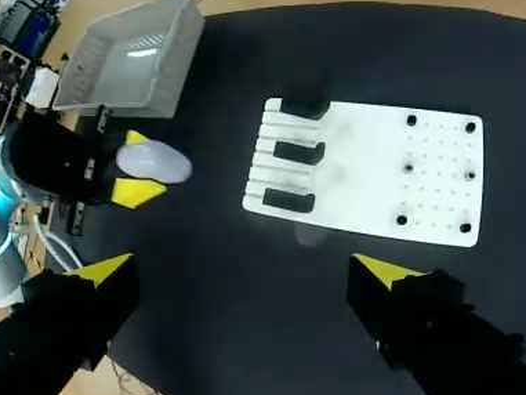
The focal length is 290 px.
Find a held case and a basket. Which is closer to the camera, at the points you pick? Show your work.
Held case: pixel (156, 160), depth ≈ 20.3 cm
Basket: pixel (127, 57), depth ≈ 59.1 cm
Depths: 20.3 < 59.1
Closer to the camera: held case
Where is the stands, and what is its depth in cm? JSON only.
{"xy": [297, 152], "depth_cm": 34.6}
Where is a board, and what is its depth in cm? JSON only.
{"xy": [381, 181], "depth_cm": 31.5}
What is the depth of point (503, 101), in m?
0.273
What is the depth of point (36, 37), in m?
2.574
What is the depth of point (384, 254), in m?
0.296
